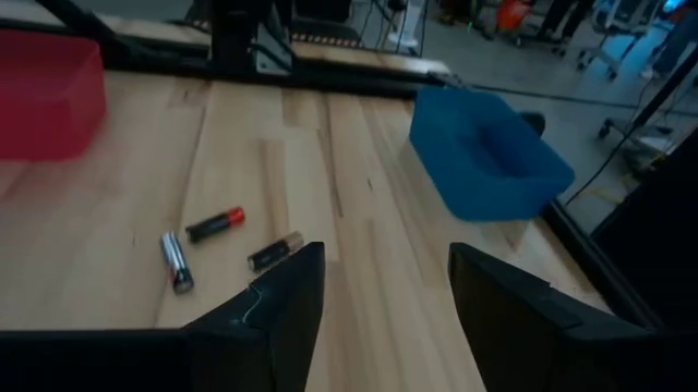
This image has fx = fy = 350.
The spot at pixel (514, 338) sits 7.1 centimetres from the camera.
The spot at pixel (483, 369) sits 8.5 centimetres from the camera.
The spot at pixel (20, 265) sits 24.5 centimetres from the camera.
